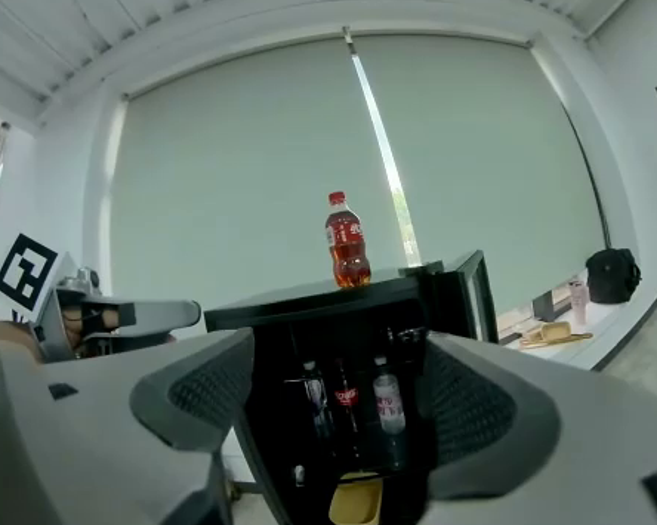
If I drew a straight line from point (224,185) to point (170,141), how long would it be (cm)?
52.7 cm
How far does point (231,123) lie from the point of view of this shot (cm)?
107.1 cm
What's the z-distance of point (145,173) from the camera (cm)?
108.7 cm
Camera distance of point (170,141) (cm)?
108.0 cm
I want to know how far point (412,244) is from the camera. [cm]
106.7 cm
